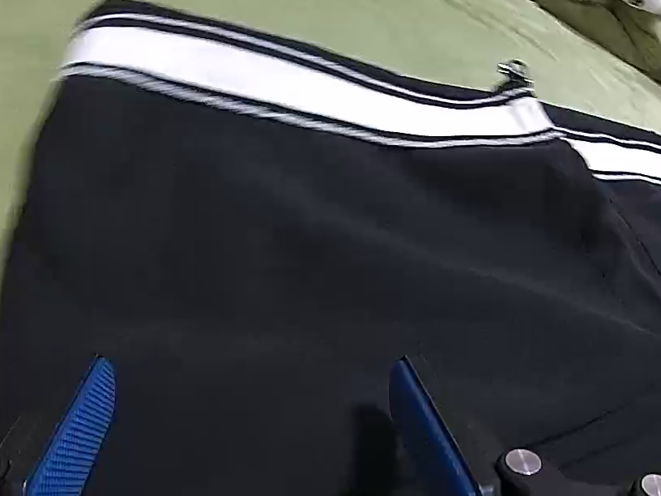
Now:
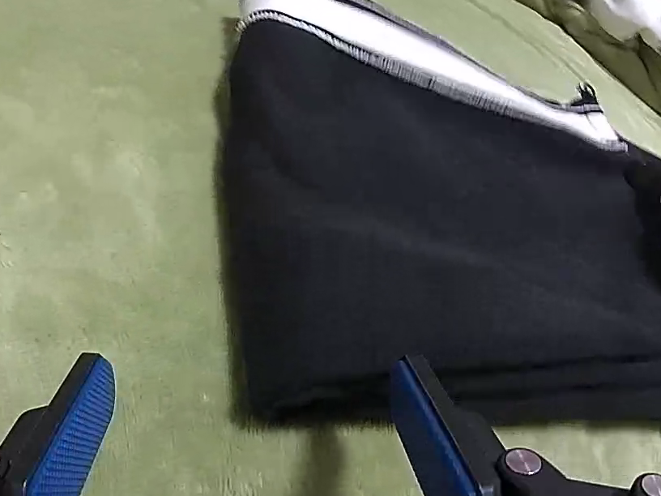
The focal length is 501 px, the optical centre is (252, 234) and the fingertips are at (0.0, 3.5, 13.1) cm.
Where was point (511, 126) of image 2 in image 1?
[385, 141]
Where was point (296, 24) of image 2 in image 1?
[106, 74]
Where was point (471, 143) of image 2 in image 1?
[342, 166]
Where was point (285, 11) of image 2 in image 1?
[97, 60]
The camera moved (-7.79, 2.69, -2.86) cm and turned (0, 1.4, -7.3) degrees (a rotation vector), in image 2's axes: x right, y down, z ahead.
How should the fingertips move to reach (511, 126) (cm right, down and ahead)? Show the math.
Match in image 1: (385, 141)
Lens distortion: too large to triangulate
Depth ~ 25.1 cm
Right of the camera ~ 14.6 cm
Down from the camera ~ -6.1 cm
Offset = (right, down, depth) - fingertips = (14.6, -6.1, 25.1) - (0.0, 3.5, 13.1) = (14.6, -9.6, 12.0) cm
Between the fingers? no
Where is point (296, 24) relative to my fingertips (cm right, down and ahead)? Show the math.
Match in image 1: (106, 74)
Lens distortion: large, but it mostly cancels out here
Corrected for the turn = (106, 74) rotated by (0, -1.4, 7.3) degrees = (114, 55)
Disparity in x = 114 - 296 = -182 px
Pixels from centre = 114 - 252 = -138 px
Depth = (focal length * move right - pixels from centre * move ahead) / disparity = (501 * (-7.79) - (-138) * (-2.86)) / (-182) = (-3902.79 - 394.68) / (-182) = -4297.47 / (-182) = 23.6 cm
Right of the camera ~ 2.2 cm
Down from the camera ~ -10.6 cm
Offset = (right, down, depth) - fingertips = (2.2, -10.6, 23.6) - (0.0, 3.5, 13.1) = (2.2, -14.1, 10.5) cm
Between the fingers? no
